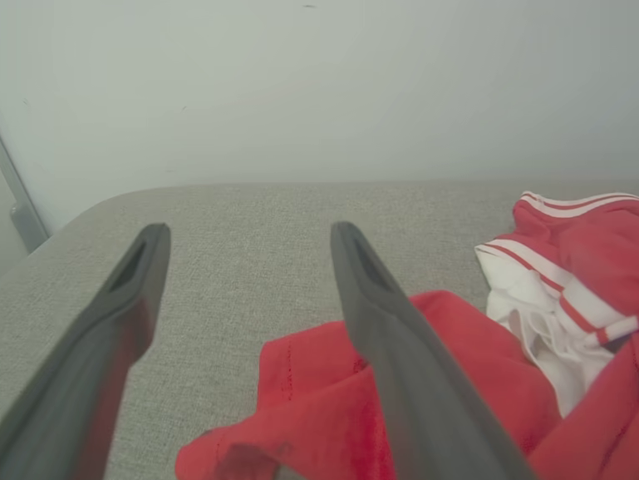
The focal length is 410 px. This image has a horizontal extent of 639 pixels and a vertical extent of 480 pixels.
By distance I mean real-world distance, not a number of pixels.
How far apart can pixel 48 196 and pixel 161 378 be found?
71.0cm

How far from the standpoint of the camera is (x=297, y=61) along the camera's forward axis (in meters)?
0.545

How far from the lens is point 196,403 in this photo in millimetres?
224

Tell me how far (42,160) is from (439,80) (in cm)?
70.8

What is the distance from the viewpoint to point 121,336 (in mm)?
72

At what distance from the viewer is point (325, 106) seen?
1.895ft

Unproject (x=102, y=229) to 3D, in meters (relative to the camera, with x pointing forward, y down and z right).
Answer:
(0.407, -0.011, -0.230)

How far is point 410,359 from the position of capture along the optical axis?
0.073 m

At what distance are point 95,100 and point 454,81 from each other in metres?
0.552

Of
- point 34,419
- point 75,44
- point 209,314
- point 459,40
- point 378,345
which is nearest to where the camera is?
point 34,419

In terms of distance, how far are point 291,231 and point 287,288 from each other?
0.075 metres

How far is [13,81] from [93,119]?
158 mm

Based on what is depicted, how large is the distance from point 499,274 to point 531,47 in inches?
14.59

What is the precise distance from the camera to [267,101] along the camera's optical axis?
583 mm

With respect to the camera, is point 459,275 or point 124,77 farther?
point 124,77

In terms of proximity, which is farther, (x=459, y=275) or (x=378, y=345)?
(x=459, y=275)

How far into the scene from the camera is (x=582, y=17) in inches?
18.92

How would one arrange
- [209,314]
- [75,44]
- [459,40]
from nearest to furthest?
[209,314], [459,40], [75,44]

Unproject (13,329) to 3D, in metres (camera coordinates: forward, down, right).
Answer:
(0.289, 0.070, -0.236)

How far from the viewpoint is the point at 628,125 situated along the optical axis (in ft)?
1.793

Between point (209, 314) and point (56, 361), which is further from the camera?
point (209, 314)

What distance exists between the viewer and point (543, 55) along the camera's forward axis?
0.510 m

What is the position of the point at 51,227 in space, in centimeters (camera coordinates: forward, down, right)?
(80.4, -2.4, -57.4)
